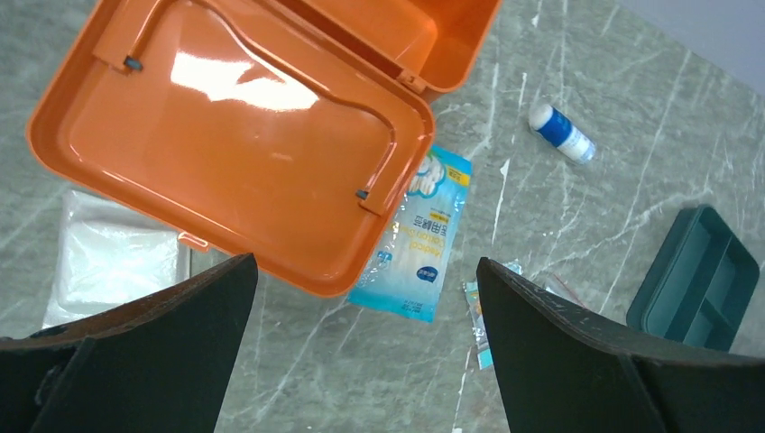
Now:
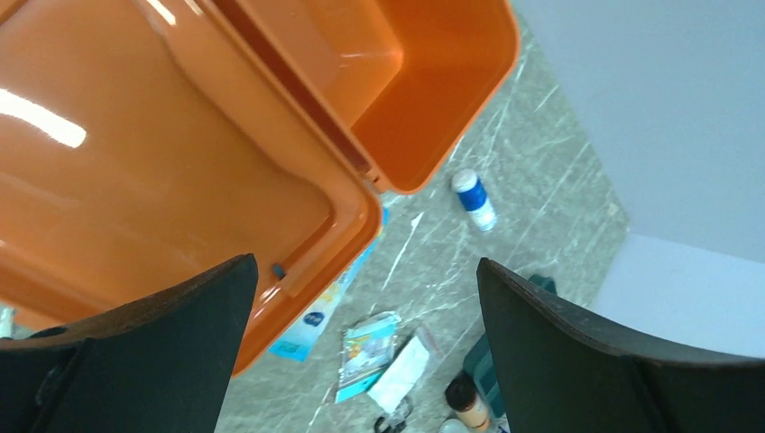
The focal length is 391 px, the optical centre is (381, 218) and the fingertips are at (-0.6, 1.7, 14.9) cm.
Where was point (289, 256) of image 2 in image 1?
[366, 180]
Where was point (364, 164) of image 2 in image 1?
[396, 69]
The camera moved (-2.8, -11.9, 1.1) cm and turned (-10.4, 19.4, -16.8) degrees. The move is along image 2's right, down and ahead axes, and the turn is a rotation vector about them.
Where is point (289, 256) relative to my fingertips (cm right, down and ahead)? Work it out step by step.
Match in image 1: (366, 180)
Lens distortion: small
Corrected for the turn = (366, 180) rotated by (10.4, -19.4, 16.8) degrees = (249, 77)
Disparity in y = 77 - 256 = -179 px
Pixels from centre = 77 - 218 = -141 px
Depth = (focal length · move down - pixels from centre · move ahead) / disparity = (391 · (-11.9) - (-141) · 1.1) / (-179) = (-4652.9 - (-155.1)) / (-179) = -4497.8 / (-179) = 25.1 cm
Right of the camera = (x - centre x) · depth / focal length = (289 - 381) · 25.1 / 391 = -5.9 cm
Down from the camera = (y - centre y) · depth / focal length = (256 - 218) · 25.1 / 391 = 2.4 cm
Offset = (right, down, depth) - fingertips = (-5.9, 2.4, 25.1) - (-0.6, 1.7, 14.9) = (-5.3, 0.7, 10.2) cm
Would closing now pinch that exact spot? no
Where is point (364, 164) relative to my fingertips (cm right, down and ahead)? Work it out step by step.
Match in image 1: (396, 69)
Lens distortion: small
Corrected for the turn = (396, 69) rotated by (10.4, -19.4, 16.8) degrees = (317, -33)
Disparity in y = -33 - 164 = -197 px
Pixels from centre = -33 - 218 = -251 px
Depth = (focal length · move down - pixels from centre · move ahead) / disparity = (391 · (-11.9) - (-251) · 1.1) / (-197) = (-4652.9 - (-276.1)) / (-197) = -4376.8 / (-197) = 22.2 cm
Right of the camera = (x - centre x) · depth / focal length = (364 - 381) · 22.2 / 391 = -1.0 cm
Down from the camera = (y - centre y) · depth / focal length = (164 - 218) · 22.2 / 391 = -3.1 cm
Offset = (right, down, depth) - fingertips = (-1.0, -3.1, 22.2) - (-0.6, 1.7, 14.9) = (-0.4, -4.8, 7.3) cm
Would closing now pinch that exact spot? no
